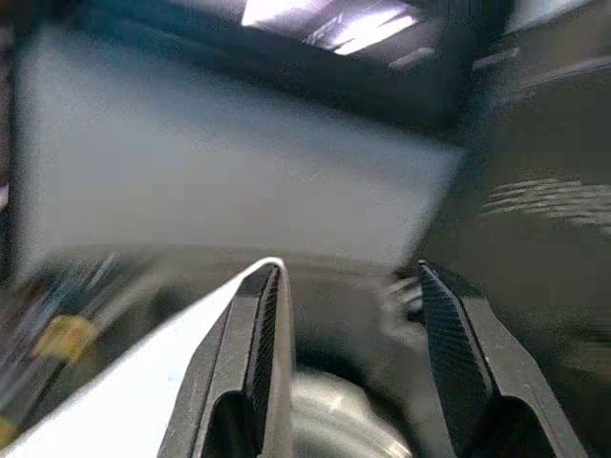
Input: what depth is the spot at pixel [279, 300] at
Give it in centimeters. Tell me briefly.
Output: The depth of the spot at pixel [279, 300] is 9.9 centimeters.
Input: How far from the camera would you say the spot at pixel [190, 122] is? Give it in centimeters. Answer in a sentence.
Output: Along the camera's viewing axis, the spot at pixel [190, 122] is 49.2 centimeters out.
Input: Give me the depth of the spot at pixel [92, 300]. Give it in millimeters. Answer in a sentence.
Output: Seen from the camera, the spot at pixel [92, 300] lies at a depth of 341 millimeters.
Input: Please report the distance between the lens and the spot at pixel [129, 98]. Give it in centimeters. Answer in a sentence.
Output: In camera coordinates, the spot at pixel [129, 98] has a depth of 47.0 centimeters.
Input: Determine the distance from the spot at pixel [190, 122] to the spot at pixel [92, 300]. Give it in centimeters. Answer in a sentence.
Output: The spot at pixel [92, 300] lies at a distance from the spot at pixel [190, 122] of about 25.0 centimeters.
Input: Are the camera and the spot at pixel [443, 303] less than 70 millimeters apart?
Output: No
